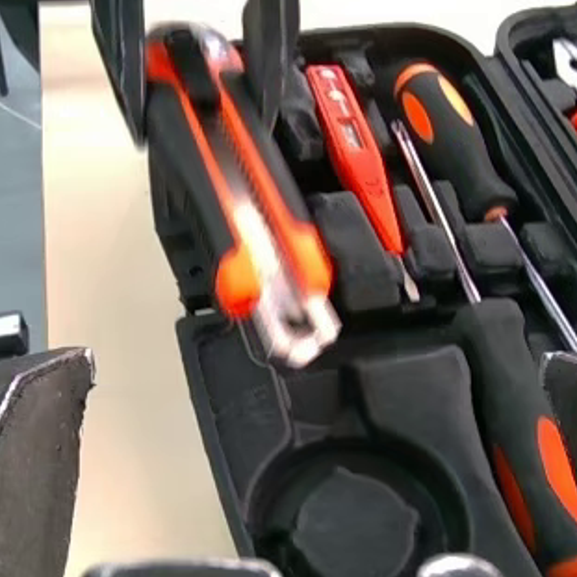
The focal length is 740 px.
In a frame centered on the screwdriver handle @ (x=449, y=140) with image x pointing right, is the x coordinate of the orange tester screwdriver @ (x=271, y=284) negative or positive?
negative

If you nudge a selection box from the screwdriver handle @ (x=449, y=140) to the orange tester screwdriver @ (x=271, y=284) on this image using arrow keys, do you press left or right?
left

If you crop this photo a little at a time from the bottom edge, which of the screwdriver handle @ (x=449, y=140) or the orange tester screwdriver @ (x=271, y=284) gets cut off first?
the orange tester screwdriver

